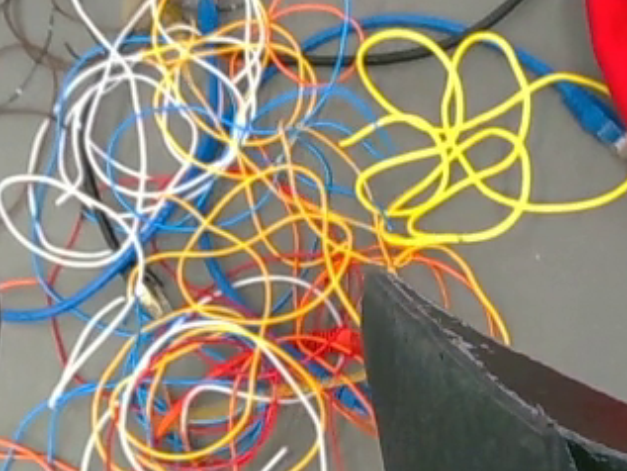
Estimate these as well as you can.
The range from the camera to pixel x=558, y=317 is 15.5 inches.
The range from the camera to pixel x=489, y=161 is 16.6 inches.
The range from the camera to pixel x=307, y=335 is 15.9 inches.
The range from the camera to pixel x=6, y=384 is 17.2 inches.
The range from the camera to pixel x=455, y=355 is 4.2 inches.
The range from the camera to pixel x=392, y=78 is 17.6 inches.
